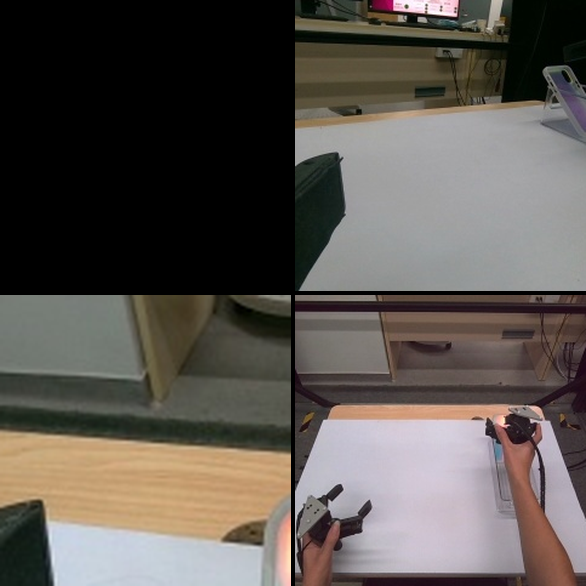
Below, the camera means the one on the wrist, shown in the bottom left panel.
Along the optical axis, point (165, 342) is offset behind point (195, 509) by 4.1 ft.
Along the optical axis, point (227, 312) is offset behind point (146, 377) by 1.4 ft.
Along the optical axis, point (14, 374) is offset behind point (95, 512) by 4.4 ft.
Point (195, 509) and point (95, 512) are 0.2 ft apart.
